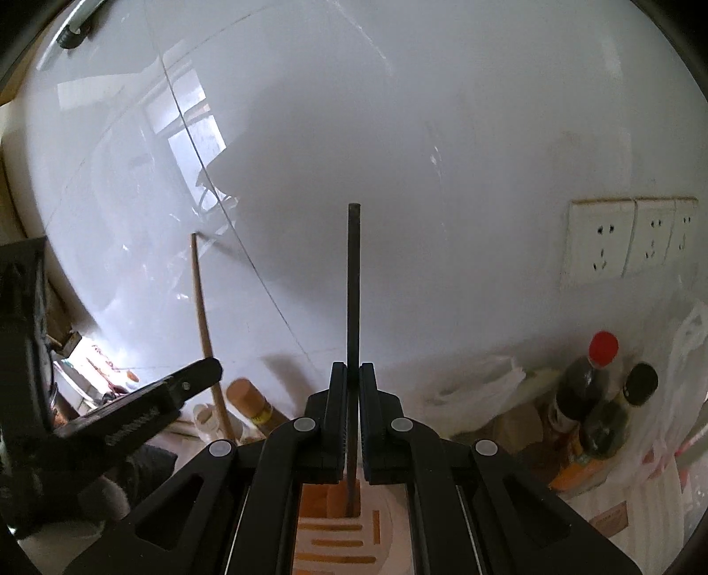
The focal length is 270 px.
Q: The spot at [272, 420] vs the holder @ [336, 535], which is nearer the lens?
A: The holder @ [336, 535].
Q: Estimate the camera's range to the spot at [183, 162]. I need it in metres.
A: Around 0.157 m.
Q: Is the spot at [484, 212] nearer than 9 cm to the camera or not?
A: No.
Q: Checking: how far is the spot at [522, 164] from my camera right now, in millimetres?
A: Around 144 mm.
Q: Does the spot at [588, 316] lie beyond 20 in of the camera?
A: No.
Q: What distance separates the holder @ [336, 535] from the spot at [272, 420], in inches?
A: Around 6.1 in.
